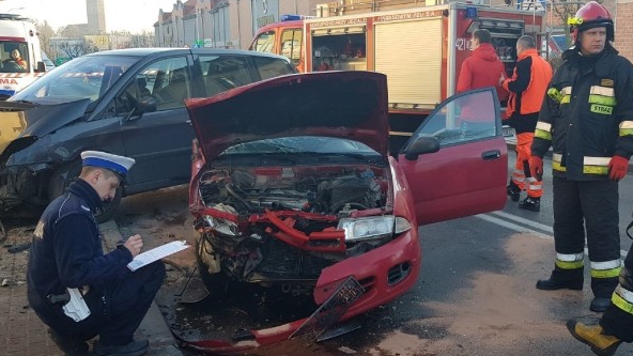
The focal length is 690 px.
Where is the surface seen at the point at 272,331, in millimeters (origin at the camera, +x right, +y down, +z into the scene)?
(-274, 956, 4279)

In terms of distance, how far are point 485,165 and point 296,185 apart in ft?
5.60

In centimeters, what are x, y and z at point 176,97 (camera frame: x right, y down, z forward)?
(-156, -90, 788)

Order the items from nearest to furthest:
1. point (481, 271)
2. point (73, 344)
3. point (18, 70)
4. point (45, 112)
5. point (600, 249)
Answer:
point (73, 344), point (600, 249), point (481, 271), point (45, 112), point (18, 70)

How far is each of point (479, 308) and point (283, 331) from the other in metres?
1.54

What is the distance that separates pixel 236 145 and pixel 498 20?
25.1ft

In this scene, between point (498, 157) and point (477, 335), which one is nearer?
point (477, 335)

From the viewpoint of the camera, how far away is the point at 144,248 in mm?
6659

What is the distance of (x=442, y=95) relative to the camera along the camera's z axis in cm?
1169

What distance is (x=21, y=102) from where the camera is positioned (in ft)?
24.3

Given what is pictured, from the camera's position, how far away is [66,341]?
3.90 m

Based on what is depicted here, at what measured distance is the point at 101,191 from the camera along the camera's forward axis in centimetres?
372

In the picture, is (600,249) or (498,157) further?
(498,157)

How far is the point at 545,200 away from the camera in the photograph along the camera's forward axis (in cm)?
843

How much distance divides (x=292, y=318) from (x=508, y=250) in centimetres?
254

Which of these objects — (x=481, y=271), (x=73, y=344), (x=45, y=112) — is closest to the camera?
(x=73, y=344)

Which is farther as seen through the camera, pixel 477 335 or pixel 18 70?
pixel 18 70

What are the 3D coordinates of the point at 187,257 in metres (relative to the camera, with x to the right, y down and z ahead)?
(-1.17, 0.72, 6.31)

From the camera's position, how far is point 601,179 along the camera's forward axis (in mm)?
4717

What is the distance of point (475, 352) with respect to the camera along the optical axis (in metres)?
4.22

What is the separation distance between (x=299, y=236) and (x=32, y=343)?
1.71 metres

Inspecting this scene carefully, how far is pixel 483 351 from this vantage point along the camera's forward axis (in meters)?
4.24

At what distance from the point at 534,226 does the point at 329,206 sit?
3.21 metres
